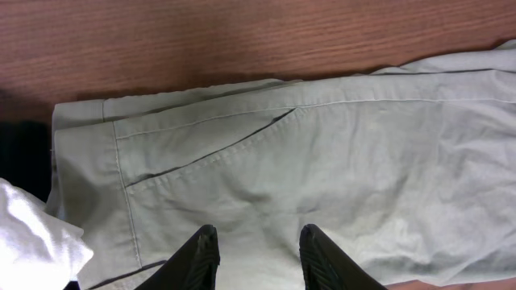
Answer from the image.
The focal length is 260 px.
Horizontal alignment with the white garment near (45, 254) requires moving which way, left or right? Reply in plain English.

The side of the gripper that the white garment near (45, 254) is on is the left.

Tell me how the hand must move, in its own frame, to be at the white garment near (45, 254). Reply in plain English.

Measured from the fingertips in gripper coordinates, the white garment near (45, 254) lies 10.0 cm left, 2.8 cm down and 1.6 cm forward.

